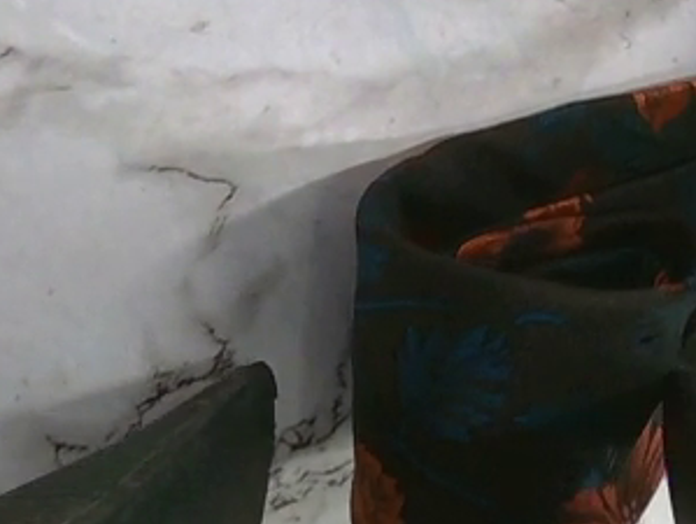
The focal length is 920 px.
> i need the depth for the surface at (499, 164)
A. 169 millimeters B. 687 millimeters C. 1385 millimeters D. 340 millimeters
A
> Tell me which of the surface at (101, 406) and the surface at (517, 294) is more distant from the lens.
A. the surface at (517, 294) B. the surface at (101, 406)
B
> Depth to the surface at (431, 122), please.
A. 165 millimeters B. 242 millimeters
A
